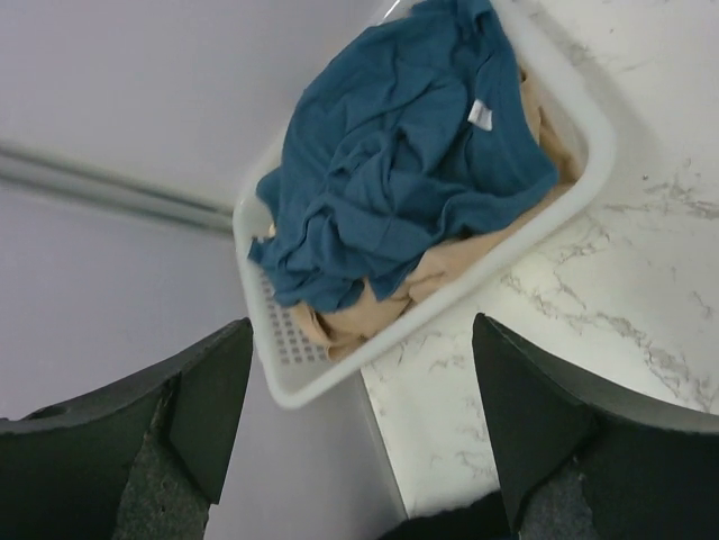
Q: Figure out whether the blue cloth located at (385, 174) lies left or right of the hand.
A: right
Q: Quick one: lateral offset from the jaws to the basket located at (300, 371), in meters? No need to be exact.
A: left: 0.06 m
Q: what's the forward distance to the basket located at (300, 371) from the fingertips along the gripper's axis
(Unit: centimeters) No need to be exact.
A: 12 cm
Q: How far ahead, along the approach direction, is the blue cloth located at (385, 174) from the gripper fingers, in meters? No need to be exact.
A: 0.17 m
